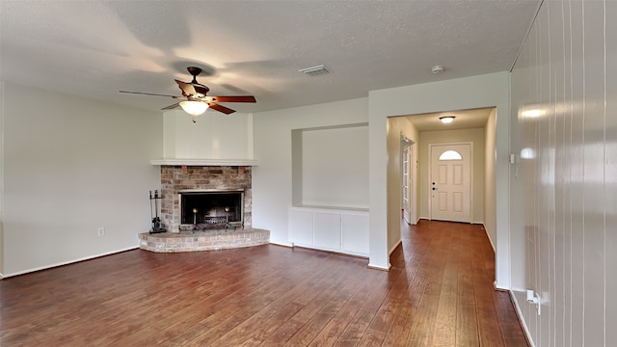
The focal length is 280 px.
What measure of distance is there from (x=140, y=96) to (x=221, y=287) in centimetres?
306

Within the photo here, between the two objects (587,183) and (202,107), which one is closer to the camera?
(587,183)

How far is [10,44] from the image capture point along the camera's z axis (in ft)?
8.14

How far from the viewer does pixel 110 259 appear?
4312 mm

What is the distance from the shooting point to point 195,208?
17.5 ft

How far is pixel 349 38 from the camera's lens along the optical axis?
94.7 inches

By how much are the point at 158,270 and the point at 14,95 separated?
293cm

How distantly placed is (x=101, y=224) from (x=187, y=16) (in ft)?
13.1

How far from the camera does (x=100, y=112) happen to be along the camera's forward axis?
14.6 ft

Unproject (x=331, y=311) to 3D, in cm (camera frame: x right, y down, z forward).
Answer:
(22, 135, 270)

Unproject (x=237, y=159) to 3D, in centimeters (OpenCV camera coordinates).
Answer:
(-141, -28, 551)

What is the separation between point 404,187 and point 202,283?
242 inches

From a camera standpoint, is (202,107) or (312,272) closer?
(202,107)

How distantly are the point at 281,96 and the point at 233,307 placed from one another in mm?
2956

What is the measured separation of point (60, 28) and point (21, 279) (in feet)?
10.8

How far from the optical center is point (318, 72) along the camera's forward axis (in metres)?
3.22

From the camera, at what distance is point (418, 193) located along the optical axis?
24.7ft

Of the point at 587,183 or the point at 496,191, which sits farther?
the point at 496,191

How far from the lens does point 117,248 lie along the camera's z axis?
4.68m

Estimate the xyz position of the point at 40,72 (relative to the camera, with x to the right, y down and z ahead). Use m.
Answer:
(-3.06, -1.15, 3.18)

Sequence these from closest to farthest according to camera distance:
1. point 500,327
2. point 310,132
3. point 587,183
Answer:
point 587,183
point 500,327
point 310,132

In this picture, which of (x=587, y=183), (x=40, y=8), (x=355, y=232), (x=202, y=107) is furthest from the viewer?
(x=355, y=232)

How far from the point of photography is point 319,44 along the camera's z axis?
2531 mm
